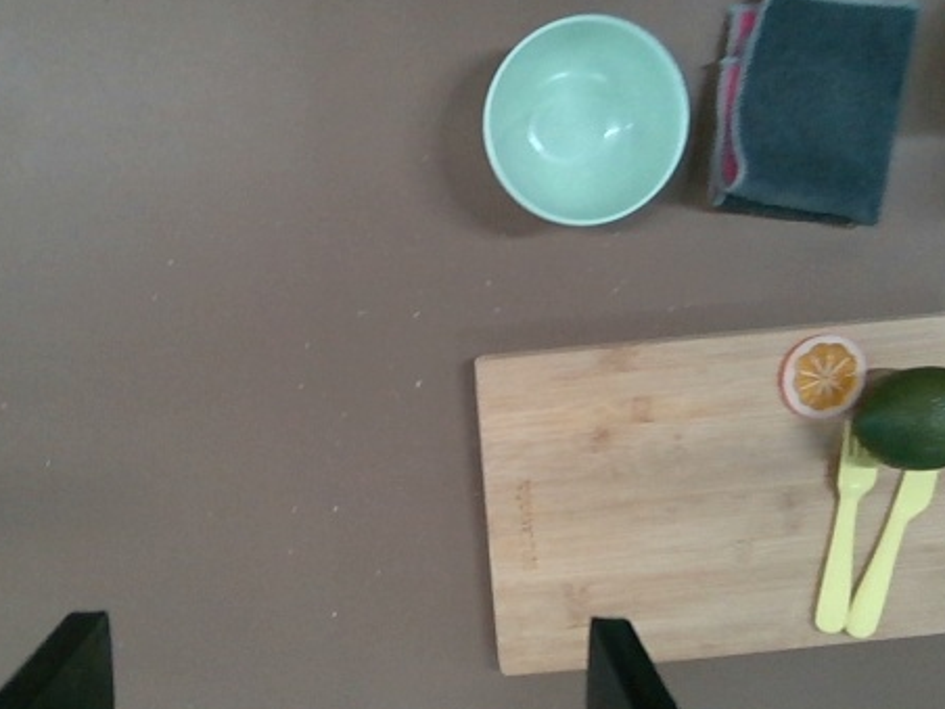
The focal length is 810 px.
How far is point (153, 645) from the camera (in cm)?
59.9
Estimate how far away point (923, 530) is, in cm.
56.6
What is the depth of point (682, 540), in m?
0.57
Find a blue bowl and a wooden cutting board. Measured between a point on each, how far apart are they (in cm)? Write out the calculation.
Blue bowl: pixel (588, 99), depth ≈ 50.8 cm
Wooden cutting board: pixel (659, 494), depth ≈ 56.0 cm
Difference across the image ≈ 26.5 cm
Depth difference = 56.0 - 50.8 = 5.2 cm
Total distance = √(difference across the image² + depth difference²) = √(26.5² + 5.2²) = 27.0 cm
